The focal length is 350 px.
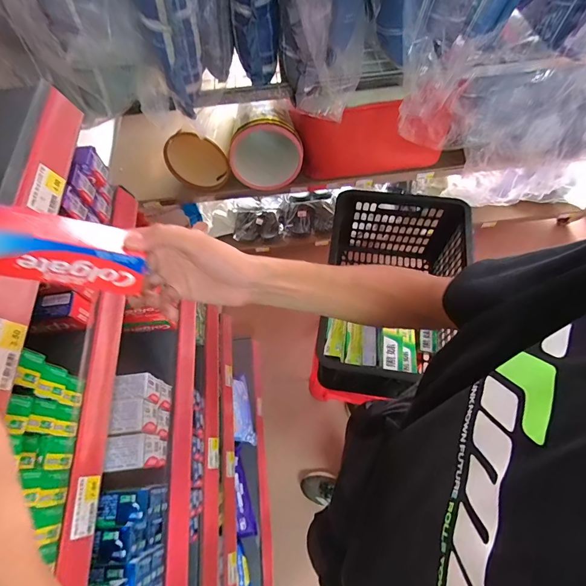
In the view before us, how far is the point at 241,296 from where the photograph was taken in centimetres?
34.9

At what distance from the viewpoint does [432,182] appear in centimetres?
151.3

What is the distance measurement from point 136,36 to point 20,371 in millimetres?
792

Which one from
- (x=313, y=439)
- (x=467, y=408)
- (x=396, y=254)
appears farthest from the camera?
(x=313, y=439)

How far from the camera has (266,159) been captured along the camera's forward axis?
4.180 feet

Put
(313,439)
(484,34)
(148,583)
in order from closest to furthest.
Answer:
(148,583) < (484,34) < (313,439)

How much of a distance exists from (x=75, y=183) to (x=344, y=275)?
390mm

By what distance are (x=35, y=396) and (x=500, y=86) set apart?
1.190m

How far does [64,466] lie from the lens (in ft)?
1.305

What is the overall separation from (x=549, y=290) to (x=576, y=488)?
0.144 meters

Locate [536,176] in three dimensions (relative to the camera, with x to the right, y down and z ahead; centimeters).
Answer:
(80.3, -38.4, 116.7)

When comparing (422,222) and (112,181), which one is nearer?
(422,222)

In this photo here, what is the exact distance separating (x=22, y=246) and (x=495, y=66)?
112.8 cm

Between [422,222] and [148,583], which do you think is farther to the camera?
[422,222]

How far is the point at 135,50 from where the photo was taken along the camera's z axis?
2.601 ft

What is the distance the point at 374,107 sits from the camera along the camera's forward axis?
3.284ft

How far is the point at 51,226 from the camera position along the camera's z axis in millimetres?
265

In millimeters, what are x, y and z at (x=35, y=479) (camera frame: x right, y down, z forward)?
(-256, 186, 351)

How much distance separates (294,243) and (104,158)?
31.58 inches

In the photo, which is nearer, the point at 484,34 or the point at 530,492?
the point at 530,492

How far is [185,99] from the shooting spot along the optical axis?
2.934 feet

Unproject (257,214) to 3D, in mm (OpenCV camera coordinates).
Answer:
(-157, -350, 1571)

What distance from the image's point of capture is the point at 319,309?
15.29 inches
